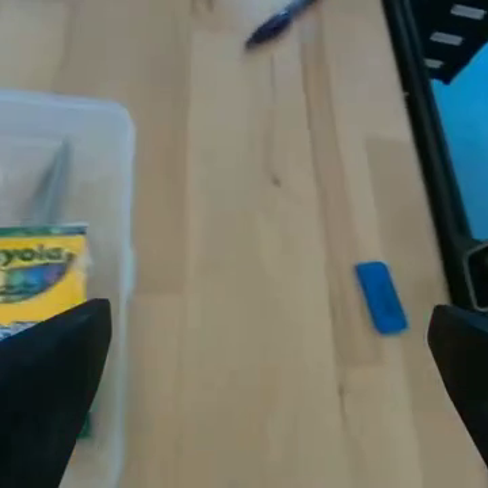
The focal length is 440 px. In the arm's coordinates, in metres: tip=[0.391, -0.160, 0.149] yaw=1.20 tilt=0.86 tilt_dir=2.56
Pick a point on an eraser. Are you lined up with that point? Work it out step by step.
Eraser: pixel (373, 273)
Spot straight below the gripper: (185, 409)
Error right in the picture ≈ 0.123 m
Error up in the picture ≈ 0.091 m
Picture right, in the arm's axes = (cos(yaw), sin(yaw)) = (cos(1.20), sin(1.20)) = (0.362, 0.932)
Picture up, in the arm's axes = (-sin(yaw), cos(yaw)) = (-0.932, 0.362)
Move = error right * picture right + error up * picture up = 0.123 * (0.362, 0.932) + 0.091 * (-0.932, 0.362) = (-0.040, 0.148) m
Goal = tip + move = (0.391, -0.160) + (-0.040, 0.148) = (0.351, -0.012) m
Length of the move = sqrt((-0.040)^2 + 0.148^2) = 0.153 m
Lined up (within 0.02 m)? 0.153 >= 0.02, so no
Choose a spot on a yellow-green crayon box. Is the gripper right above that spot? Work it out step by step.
Yellow-green crayon box: pixel (3, 282)
Spot straight below the gripper: (185, 409)
Error right in the picture ≈ -0.094 m
Error up in the picture ≈ 0.047 m
Picture right, in the arm's axes = (cos(yaw), sin(yaw)) = (cos(1.20), sin(1.20)) = (0.362, 0.932)
Picture up, in the arm's axes = (-sin(yaw), cos(yaw)) = (-0.932, 0.362)
Move = error right * picture right + error up * picture up = -0.094 * (0.362, 0.932) + 0.047 * (-0.932, 0.362) = (-0.078, -0.071) m
Goal = tip + move = (0.391, -0.160) + (-0.078, -0.071) = (0.313, -0.231) m
Length of the move = sqrt((-0.078)^2 + (-0.071)^2) = 0.105 m
Lined up (within 0.02 m)? 0.105 >= 0.02, so no
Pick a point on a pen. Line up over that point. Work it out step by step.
Pen: pixel (277, 25)
Spot straight below the gripper: (185, 409)
Error right in the picture ≈ 0.059 m
Error up in the picture ≈ 0.312 m
Picture right, in the arm's axes = (cos(yaw), sin(yaw)) = (cos(1.20), sin(1.20)) = (0.362, 0.932)
Picture up, in the arm's axes = (-sin(yaw), cos(yaw)) = (-0.932, 0.362)
Move = error right * picture right + error up * picture up = 0.059 * (0.362, 0.932) + 0.312 * (-0.932, 0.362) = (-0.269, 0.168) m
Goal = tip + move = (0.391, -0.160) + (-0.269, 0.168) = (0.122, 0.008) m
Length of the move = sqrt((-0.269)^2 + 0.168^2) = 0.317 m
Lined up before the move (within 0.02 m)? 0.317 >= 0.02, so no
